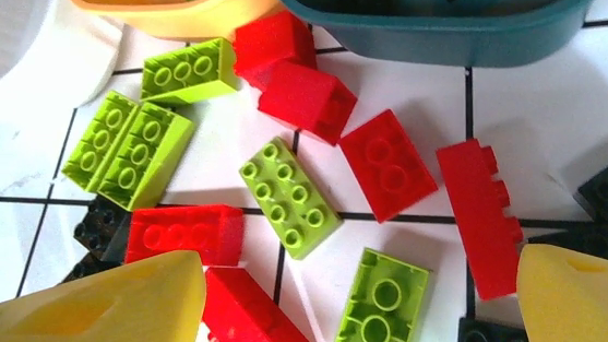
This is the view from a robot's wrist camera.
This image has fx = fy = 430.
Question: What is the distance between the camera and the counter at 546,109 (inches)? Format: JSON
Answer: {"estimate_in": 8.3}

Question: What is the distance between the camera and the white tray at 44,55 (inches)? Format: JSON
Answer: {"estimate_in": 10.6}

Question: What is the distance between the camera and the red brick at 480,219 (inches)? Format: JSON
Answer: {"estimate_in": 6.9}

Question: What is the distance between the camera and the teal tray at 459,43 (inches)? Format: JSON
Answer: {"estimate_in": 7.4}

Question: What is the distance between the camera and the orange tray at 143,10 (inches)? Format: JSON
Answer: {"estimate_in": 9.5}

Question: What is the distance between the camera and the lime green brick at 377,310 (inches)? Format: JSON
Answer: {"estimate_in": 7.6}

